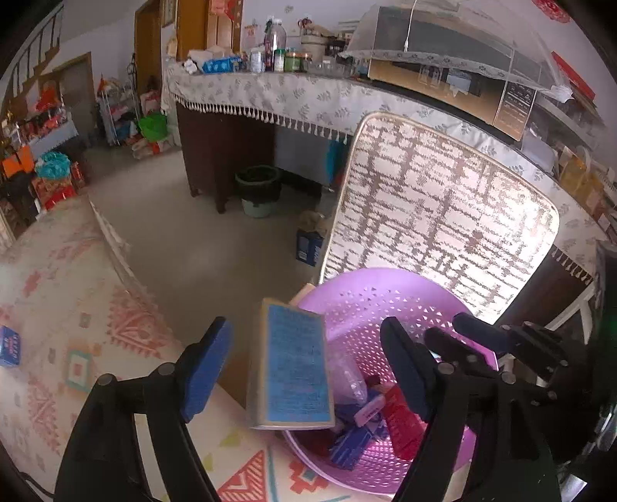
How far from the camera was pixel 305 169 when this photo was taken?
1.573 meters

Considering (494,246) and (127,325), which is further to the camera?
(494,246)

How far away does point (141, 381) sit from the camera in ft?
0.206

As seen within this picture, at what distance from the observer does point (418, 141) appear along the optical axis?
0.319 meters

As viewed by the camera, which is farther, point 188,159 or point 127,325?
point 188,159

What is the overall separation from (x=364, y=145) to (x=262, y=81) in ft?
2.096

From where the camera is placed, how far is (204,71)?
0.807m

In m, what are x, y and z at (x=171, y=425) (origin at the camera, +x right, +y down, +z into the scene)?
(-0.039, 0.049, 0.047)

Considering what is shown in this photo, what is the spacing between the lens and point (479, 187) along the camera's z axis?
0.963ft

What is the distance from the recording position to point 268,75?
26.54 inches

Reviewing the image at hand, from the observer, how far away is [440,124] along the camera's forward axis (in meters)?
0.487

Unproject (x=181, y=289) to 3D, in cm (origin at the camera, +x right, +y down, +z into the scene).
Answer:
(-63.3, 16.6, 106.9)

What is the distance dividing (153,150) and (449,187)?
2931mm

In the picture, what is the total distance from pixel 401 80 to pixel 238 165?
1.112 meters

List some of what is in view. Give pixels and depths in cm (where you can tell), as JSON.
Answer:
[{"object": "table", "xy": [58, 308]}, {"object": "dark bin", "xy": [258, 189], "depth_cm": 127.0}, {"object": "purple perforated basket", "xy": [385, 297], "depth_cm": 26.2}, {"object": "long counter", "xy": [289, 97], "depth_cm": 69.5}, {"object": "small blue box", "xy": [10, 350]}, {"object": "flat blue box", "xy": [293, 366], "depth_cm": 13.5}]

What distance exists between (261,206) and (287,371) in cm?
133.0

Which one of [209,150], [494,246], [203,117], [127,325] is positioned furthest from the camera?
[209,150]

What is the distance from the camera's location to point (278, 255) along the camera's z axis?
1.269 meters
